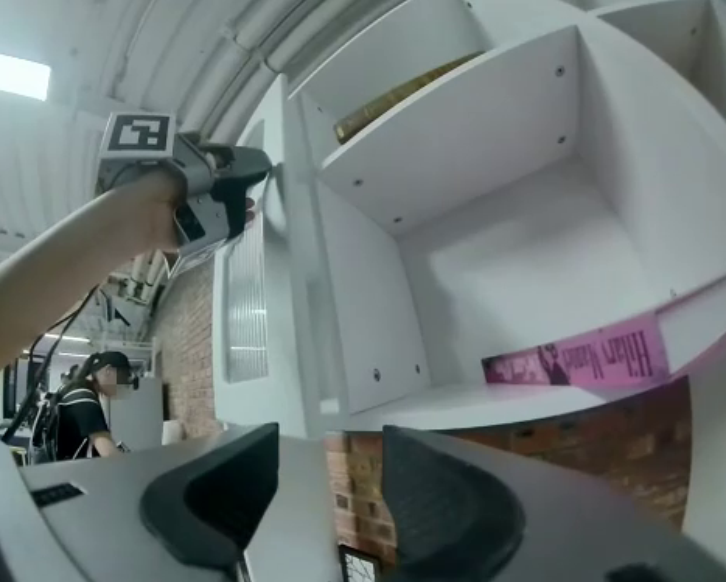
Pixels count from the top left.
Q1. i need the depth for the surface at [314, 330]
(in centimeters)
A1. Estimated at 22.6 cm.

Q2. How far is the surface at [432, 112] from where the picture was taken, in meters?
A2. It's 0.253 m away.

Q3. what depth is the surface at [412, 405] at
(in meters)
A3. 0.214 m, roughly.

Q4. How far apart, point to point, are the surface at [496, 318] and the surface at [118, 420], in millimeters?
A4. About 2571 mm.

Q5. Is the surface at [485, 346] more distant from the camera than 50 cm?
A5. nope

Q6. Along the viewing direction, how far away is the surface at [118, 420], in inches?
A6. I'd estimate 45.7 in.

